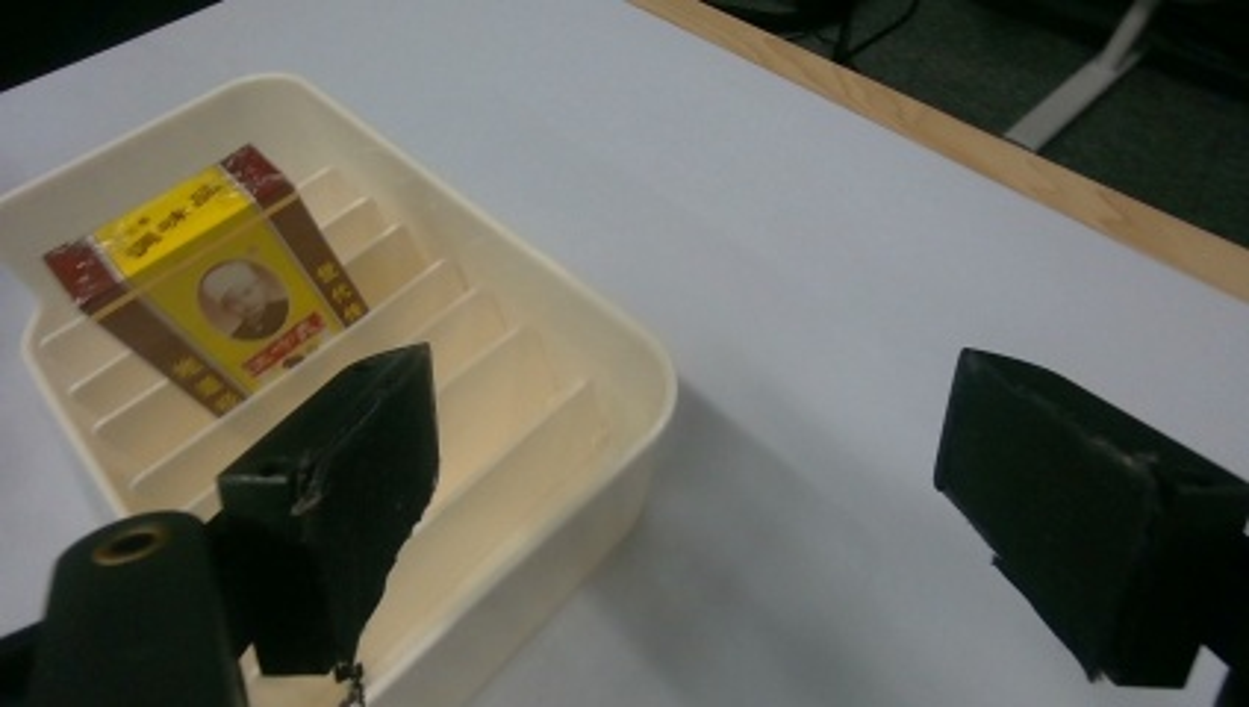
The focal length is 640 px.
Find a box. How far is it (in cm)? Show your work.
Location: (204, 275)
Edges: (125, 341), (306, 215)
Size in the image = sqrt((306 - 125)**2 + (341 - 215)**2) = 221 px
Physical size ~ 5.7 cm
Depth = focal length * physical size / size in the image = 640 * 5.7 / 221 = 16.5 cm
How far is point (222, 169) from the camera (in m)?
0.176
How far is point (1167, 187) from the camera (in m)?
1.281
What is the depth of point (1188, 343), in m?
0.278
